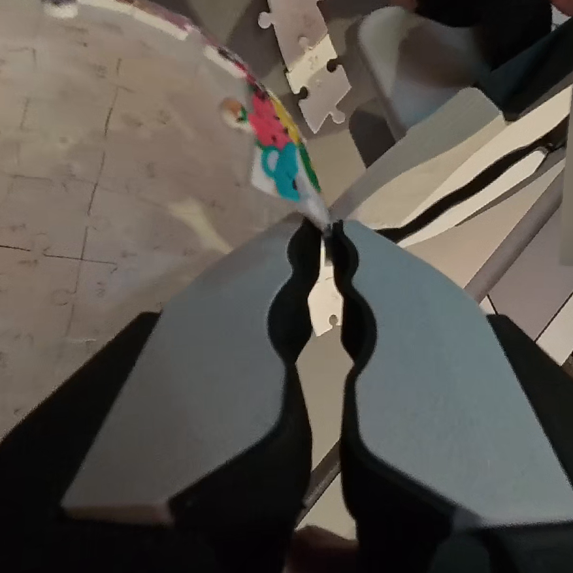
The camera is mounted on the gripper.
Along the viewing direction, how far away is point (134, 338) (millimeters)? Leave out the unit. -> 91
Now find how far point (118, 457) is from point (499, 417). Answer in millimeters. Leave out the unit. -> 53
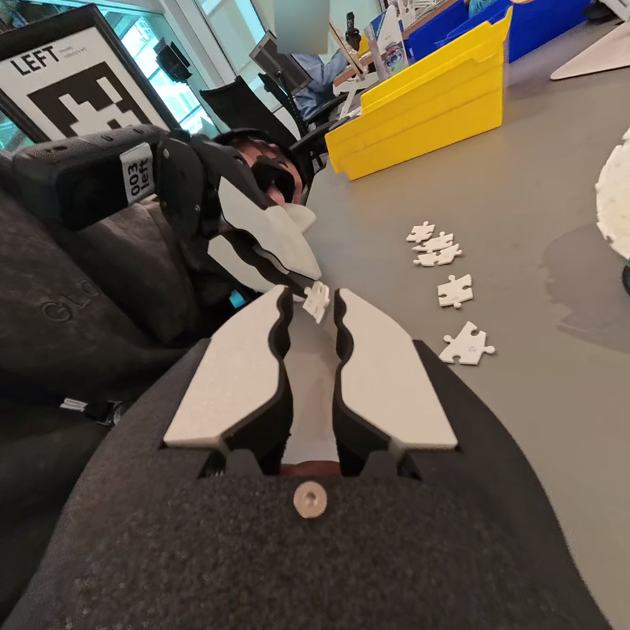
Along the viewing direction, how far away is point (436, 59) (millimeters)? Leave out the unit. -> 511
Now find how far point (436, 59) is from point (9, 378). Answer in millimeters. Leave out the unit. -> 779
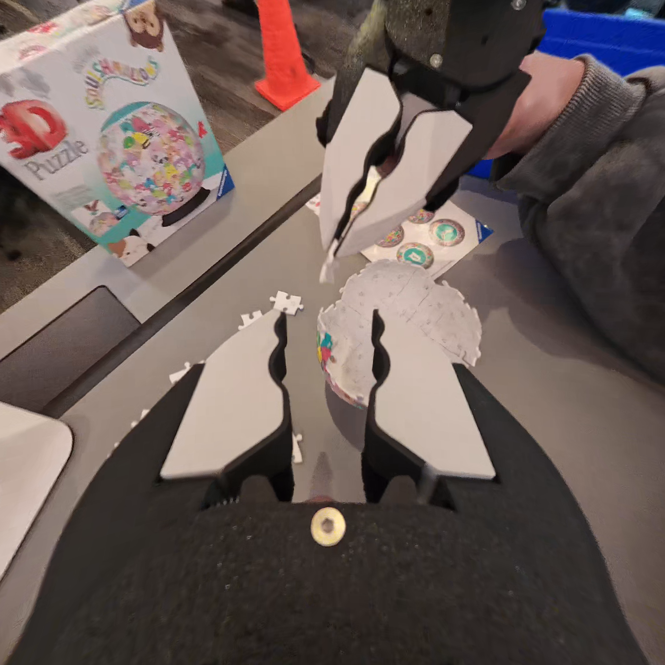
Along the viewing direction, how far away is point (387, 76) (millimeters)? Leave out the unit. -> 145
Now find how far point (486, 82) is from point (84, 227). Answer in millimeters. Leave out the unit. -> 387
